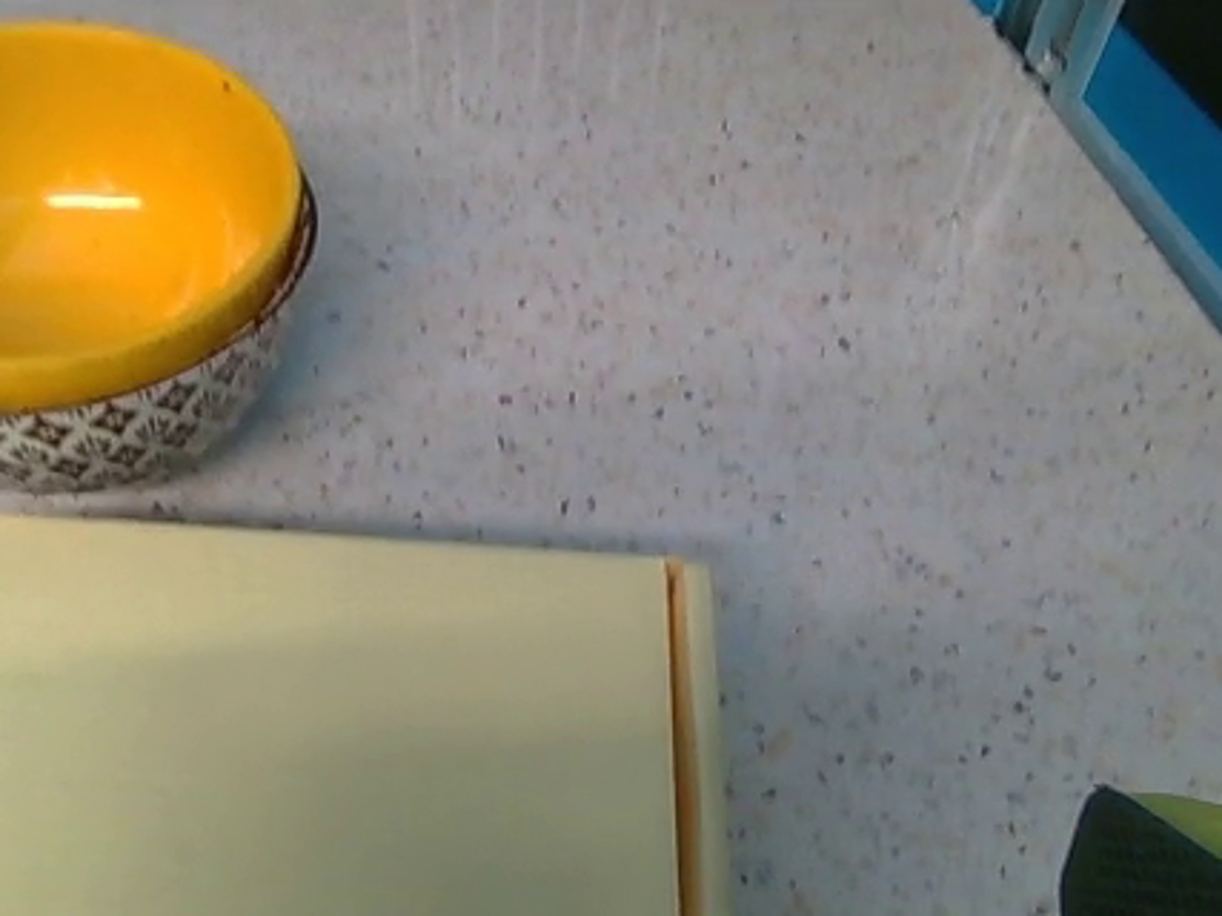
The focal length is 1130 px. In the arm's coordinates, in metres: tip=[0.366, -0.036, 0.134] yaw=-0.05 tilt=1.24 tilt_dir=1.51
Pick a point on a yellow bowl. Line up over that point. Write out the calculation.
Yellow bowl: at (32, 213)
Where the gripper would land: below the image
Offset right in the image ≈ -0.117 m
Offset up in the image ≈ 0.194 m
Image right, in the arm's axes = (cos(yaw), sin(yaw)) = (cos(-0.05), sin(-0.05)) = (0.999, -0.050)
Image up, in the arm's axes = (-sin(yaw), cos(yaw)) = (0.050, 0.999)
Move = offset right × image right + offset up × image up = -0.117 × (0.999, -0.050) + 0.194 × (0.050, 0.999) = (-0.107, 0.200) m
Goal = tip + move = (0.366, -0.036) + (-0.107, 0.200) = (0.259, 0.164) m
Length of the move = √((-0.107)² + 0.200²) = 0.227 m
Lined up before the move (within 0.02 m)? 0.227 ≥ 0.02, so no
